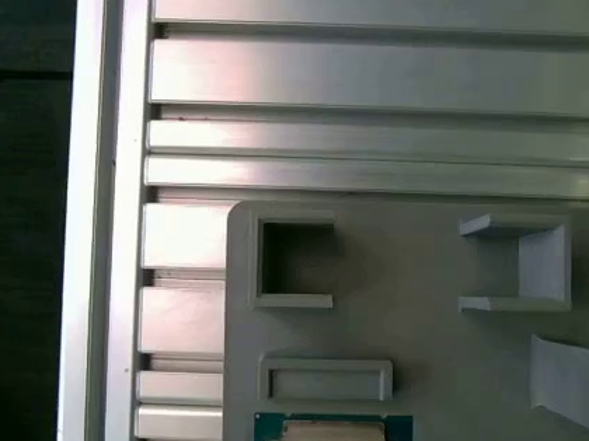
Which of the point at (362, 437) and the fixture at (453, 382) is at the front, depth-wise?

Between the point at (362, 437) and the fixture at (453, 382), the one more in the foreground is the point at (362, 437).

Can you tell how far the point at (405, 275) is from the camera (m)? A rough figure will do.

From the viewpoint of this photo, the point at (405, 275) is 0.25 m away.

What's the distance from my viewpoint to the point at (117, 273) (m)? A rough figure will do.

Looking through the camera, the point at (117, 273) is about 0.26 m away.

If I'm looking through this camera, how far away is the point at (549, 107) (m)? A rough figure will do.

The distance from the camera to the point at (549, 107) comes out to 0.27 m.

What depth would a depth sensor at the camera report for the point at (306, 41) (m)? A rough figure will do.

The distance between the lens and the point at (306, 41) is 0.28 m.

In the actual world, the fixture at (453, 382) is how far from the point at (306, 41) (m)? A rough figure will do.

distance from the fixture at (453, 382) to the point at (306, 41) is roughly 0.18 m

